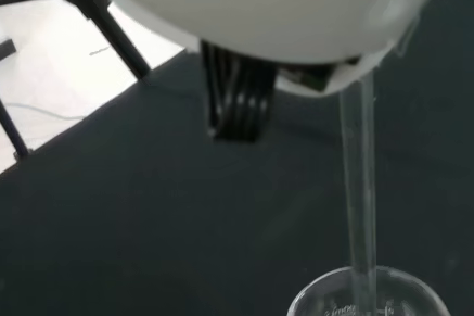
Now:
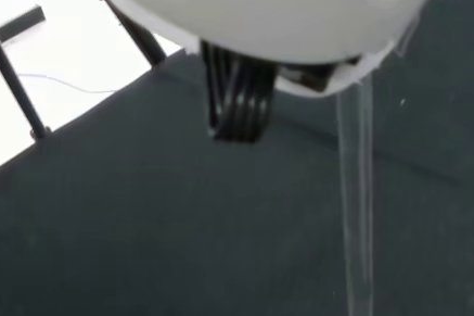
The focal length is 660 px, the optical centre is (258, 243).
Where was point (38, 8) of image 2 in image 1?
[9, 41]
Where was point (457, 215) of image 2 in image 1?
[433, 191]
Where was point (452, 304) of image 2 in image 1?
[434, 266]
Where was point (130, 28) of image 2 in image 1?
[116, 44]
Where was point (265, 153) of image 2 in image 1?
[254, 147]
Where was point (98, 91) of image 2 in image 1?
[74, 117]
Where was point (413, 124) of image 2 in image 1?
[388, 115]
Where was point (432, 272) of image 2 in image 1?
[414, 240]
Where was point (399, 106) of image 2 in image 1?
[374, 100]
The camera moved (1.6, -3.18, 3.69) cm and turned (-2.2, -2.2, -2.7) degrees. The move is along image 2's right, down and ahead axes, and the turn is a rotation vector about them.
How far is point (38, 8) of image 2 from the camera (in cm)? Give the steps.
In image 1: (9, 41)
Lens distortion: small
With the camera's turn undone = (9, 41) rotated by (2.2, 2.2, 2.7) degrees = (45, 5)
Shift in x = 45 − 38 = 7 px, too small to triangulate
Depth by eye ≈ 241.1 cm
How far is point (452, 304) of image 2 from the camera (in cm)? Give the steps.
In image 1: (434, 266)
Lens distortion: small
With the camera's turn undone = (434, 266) rotated by (2.2, 2.2, 2.7) degrees = (461, 250)
Shift in y = 250 − 304 = -54 px
Pixels from centre = 250 − 243 = 7 px
Depth = (focal length × move down − pixels from centre × move ahead) / shift = (660 × (-3.18) − 7 × 3.69) / (-54) = (-2098.8 − 25.83) / (-54) = -2124.63 / (-54) = 39.3 cm
